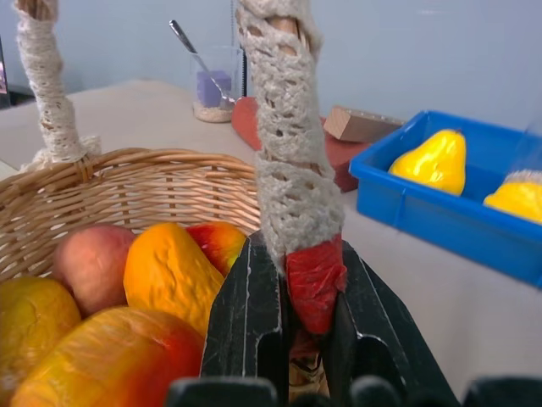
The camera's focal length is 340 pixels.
> Say the depth of the surface at 54,292. Use metres. Just the number.
0.181
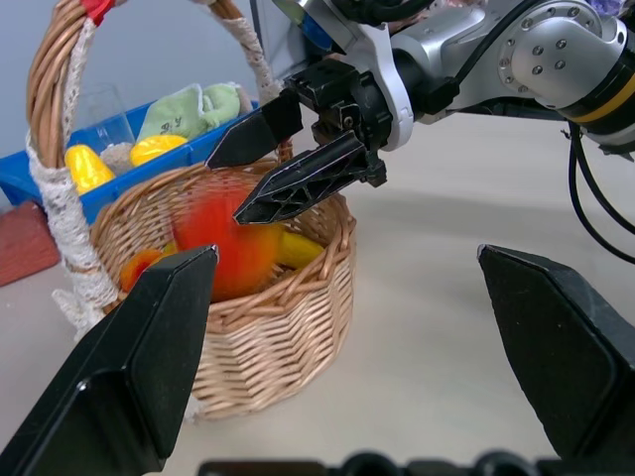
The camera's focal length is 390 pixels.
> Say the depth of the surface at 580,159. Use metres. Just the number.
0.292
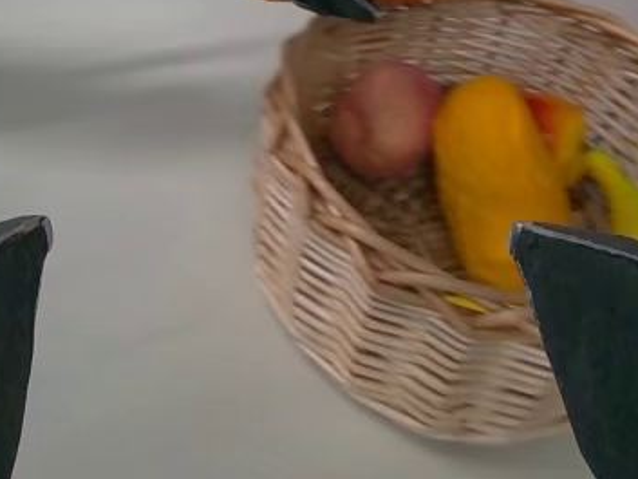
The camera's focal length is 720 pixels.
> Say the depth of the surface at 340,51. Use metres. Just the number.
0.343
